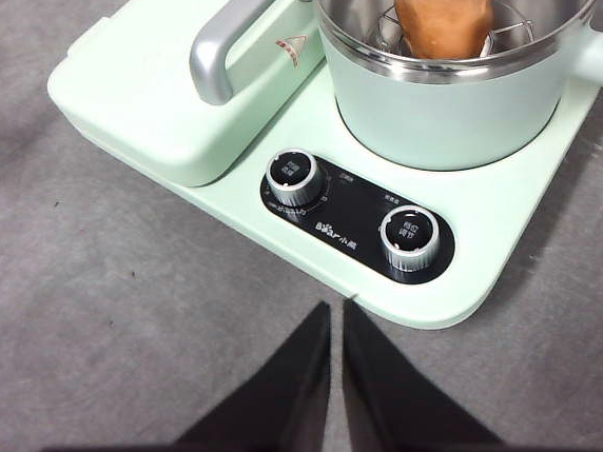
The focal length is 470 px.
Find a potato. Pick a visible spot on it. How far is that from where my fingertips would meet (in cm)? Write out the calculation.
Where the fingertips would meet: at (337, 317), depth ≈ 12.3 cm
Potato: at (442, 14), depth ≈ 26.7 cm
Forward = object depth - fingertip depth = 26.7 - 12.3 = 14.4 cm
Right of the fingertips ≈ 6.0 cm
Down from the fingertips ≈ -13.6 cm
Straight-line distance = √(forward² + right² + down²) = √(14.4² + 6.0² + (-13.6)²) = 20.7 cm
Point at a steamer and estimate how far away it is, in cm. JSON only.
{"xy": [452, 99], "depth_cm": 24.5}
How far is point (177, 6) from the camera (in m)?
0.38
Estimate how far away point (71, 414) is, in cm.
32.0
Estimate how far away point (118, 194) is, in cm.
40.6
